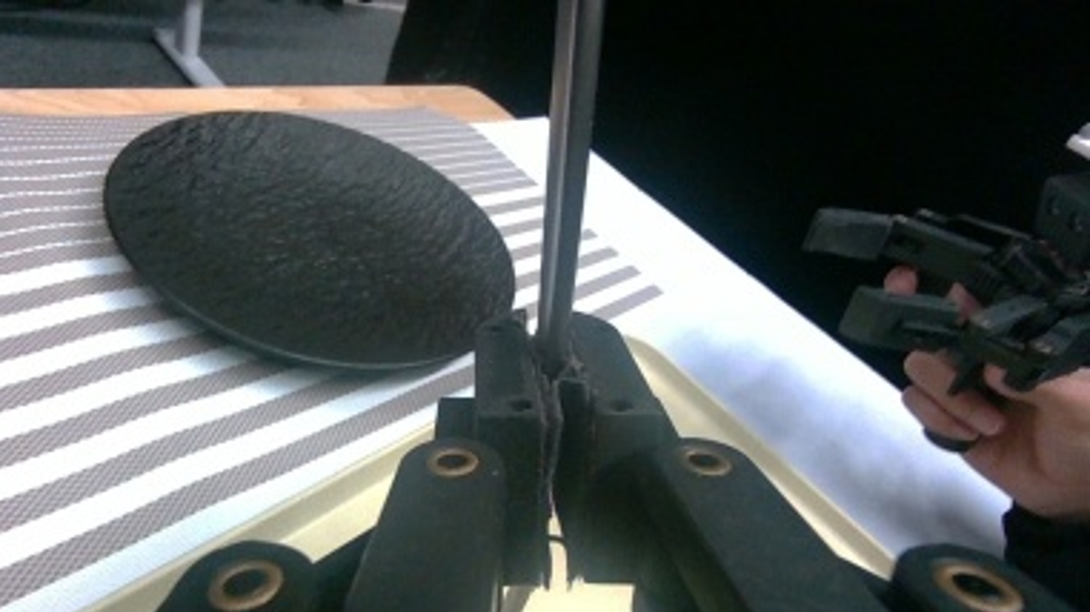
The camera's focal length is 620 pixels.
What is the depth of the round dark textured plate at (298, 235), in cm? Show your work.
True span ≈ 20.4 cm
Edges: (103, 190), (514, 292)
Span in the image = √((514 − 103)² + (292 − 190)²) = 423 px
Distance = focal length × true span ÷ span in the image = 620 × 20.4 ÷ 423 = 29.9 cm
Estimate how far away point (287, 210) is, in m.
0.342
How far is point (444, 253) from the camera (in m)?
0.366
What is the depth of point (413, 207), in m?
0.387
